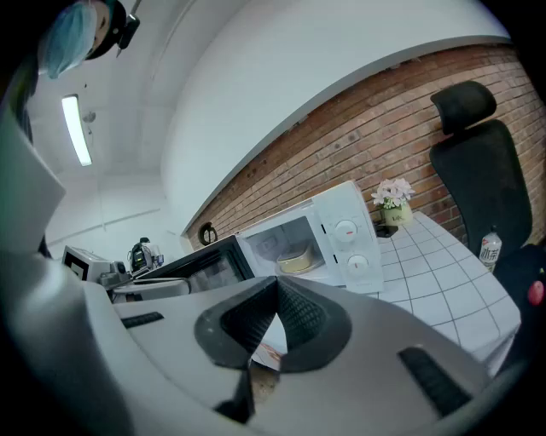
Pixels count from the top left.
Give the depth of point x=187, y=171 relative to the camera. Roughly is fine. 132 cm
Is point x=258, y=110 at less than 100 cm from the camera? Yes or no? Yes
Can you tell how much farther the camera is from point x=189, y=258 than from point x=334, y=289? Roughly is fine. 27 cm
